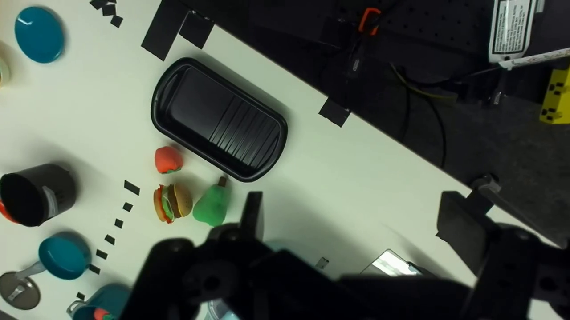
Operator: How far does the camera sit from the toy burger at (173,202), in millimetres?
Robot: Around 649 millimetres.
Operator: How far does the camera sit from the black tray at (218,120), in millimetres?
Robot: Around 640 millimetres.
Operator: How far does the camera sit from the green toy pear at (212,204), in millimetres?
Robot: Around 638 millimetres.
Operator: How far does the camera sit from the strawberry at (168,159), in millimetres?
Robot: Around 639 millimetres.
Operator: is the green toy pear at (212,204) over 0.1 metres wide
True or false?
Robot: false
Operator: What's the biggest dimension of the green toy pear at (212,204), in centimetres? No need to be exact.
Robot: It measures roughly 10 centimetres.
